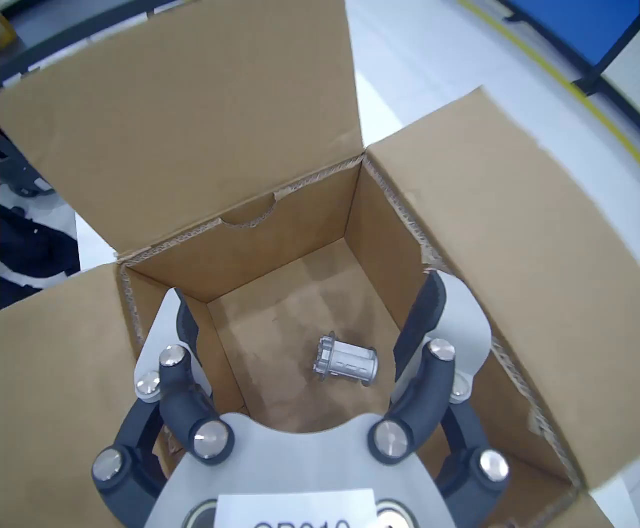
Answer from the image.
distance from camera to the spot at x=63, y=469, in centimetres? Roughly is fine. ~13 cm
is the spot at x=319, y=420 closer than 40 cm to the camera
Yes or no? yes
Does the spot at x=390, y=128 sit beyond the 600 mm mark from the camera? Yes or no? no
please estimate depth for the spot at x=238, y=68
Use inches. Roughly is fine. ~6 in
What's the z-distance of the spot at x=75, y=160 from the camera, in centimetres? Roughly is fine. ~14 cm
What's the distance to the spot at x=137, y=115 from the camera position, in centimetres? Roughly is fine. ~14 cm
